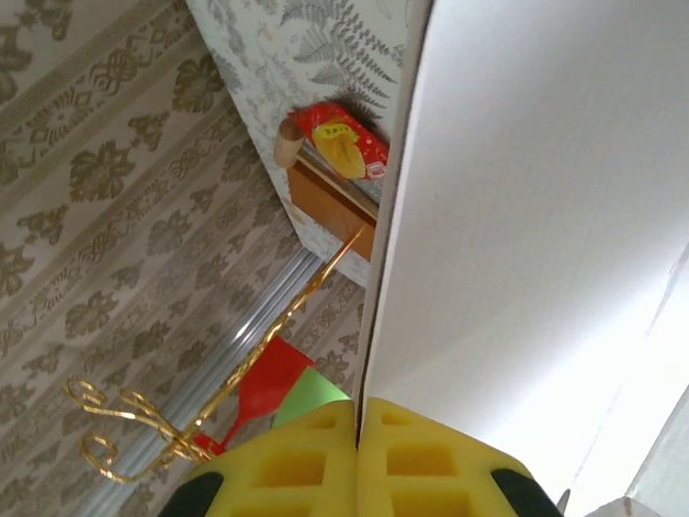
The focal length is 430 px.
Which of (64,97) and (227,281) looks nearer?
(64,97)

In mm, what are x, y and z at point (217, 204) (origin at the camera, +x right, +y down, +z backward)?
(-177, -75, -602)

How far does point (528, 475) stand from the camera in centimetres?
6.1

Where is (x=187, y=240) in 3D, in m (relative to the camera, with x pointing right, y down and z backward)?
(-0.217, -0.024, -0.593)

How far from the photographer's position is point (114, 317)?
1.844 feet

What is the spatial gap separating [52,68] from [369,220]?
1.011 feet

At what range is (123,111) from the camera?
1.332 feet

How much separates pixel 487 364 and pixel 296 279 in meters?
0.773

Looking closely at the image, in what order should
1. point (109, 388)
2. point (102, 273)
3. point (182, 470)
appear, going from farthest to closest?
point (182, 470) > point (109, 388) > point (102, 273)

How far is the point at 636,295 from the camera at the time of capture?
0.495 ft

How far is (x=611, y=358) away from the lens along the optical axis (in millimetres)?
160

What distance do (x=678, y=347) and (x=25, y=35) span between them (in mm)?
441

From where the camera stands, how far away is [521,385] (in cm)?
14.7

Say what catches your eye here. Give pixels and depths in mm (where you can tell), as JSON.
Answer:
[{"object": "red packet", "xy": [341, 141], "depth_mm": 364}, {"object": "white box panel", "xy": [544, 214]}]

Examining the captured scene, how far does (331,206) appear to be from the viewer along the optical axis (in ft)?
1.642

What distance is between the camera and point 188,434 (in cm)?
45.8

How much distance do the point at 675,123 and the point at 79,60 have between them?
0.407 m

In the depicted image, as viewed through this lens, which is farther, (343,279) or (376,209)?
(343,279)
